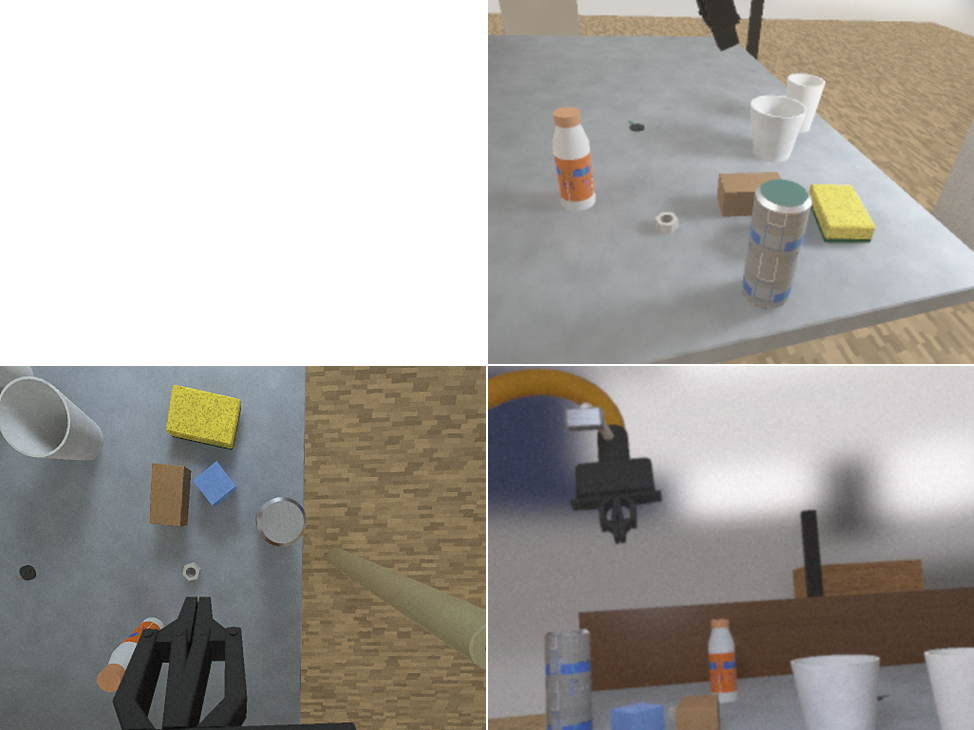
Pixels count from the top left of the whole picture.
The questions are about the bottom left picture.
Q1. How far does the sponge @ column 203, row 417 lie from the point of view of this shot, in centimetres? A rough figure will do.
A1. 34 centimeters

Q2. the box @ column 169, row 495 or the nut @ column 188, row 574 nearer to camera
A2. The box

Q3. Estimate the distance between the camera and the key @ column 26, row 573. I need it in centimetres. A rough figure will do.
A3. 41 centimeters

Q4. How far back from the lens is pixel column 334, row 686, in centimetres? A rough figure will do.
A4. 122 centimeters

